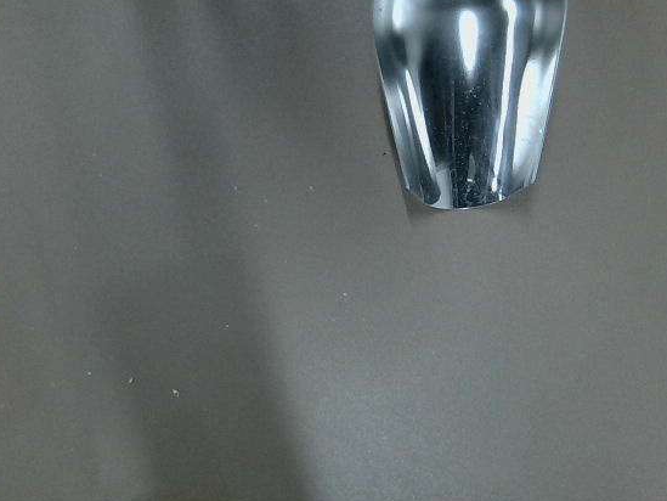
camera range to the point at <541, 158> - 12.4 in.
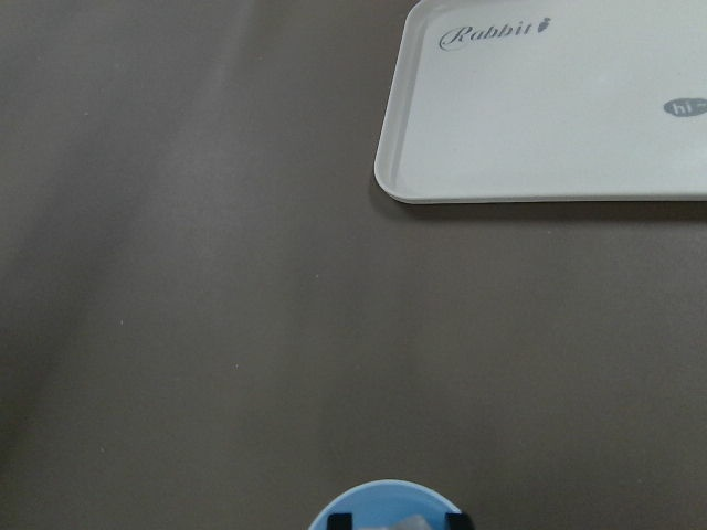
camera range to the point at <35, 96> - 23.1 in.
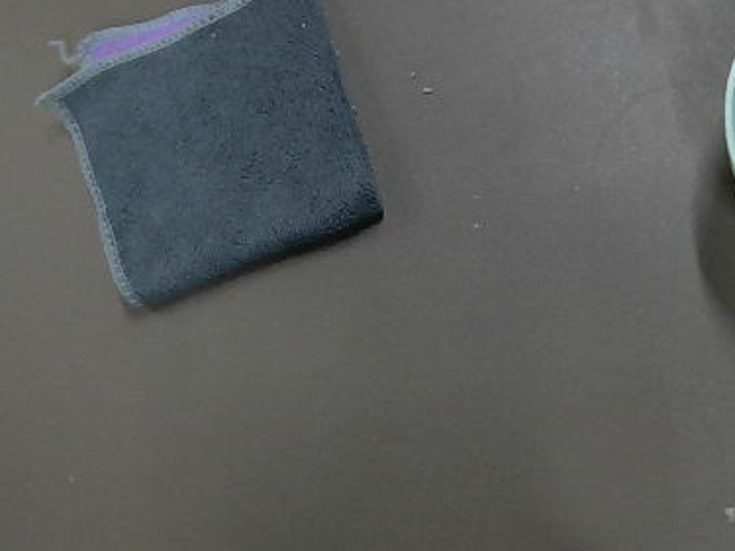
camera range to the point at <157, 351> - 16.2 in.
